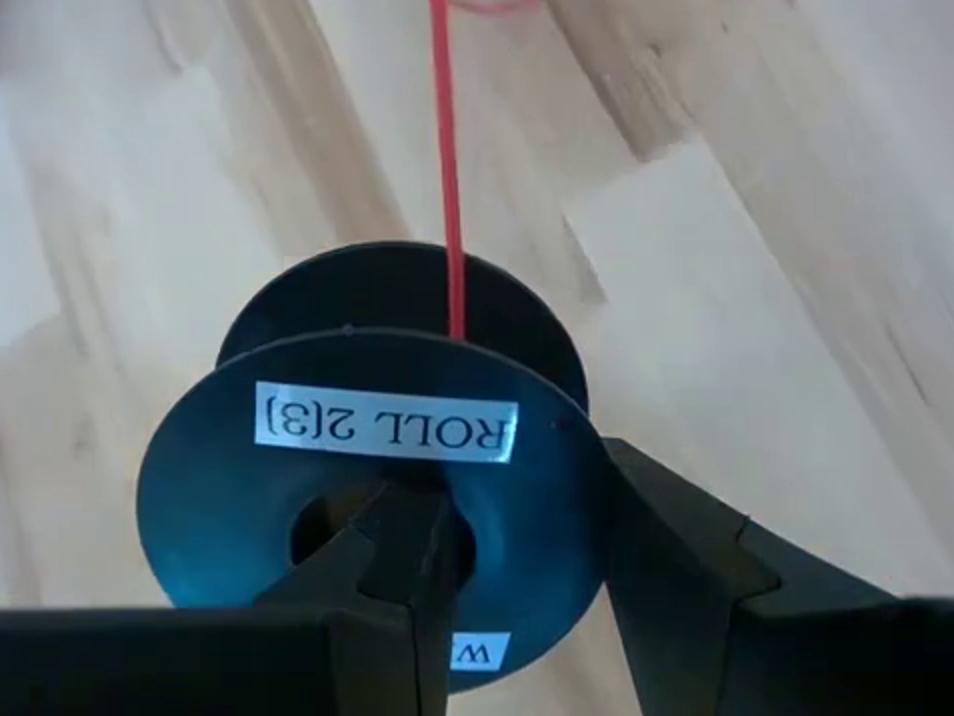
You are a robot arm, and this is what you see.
(1) The white label at x=309, y=419 — real length?
Solution: ~0.034 metres
(2) Depth reading at the small black spool at x=207, y=491?
Solution: ~0.088 metres
(3) Find the depth of the white label at x=309, y=419.
Solution: ~0.084 metres
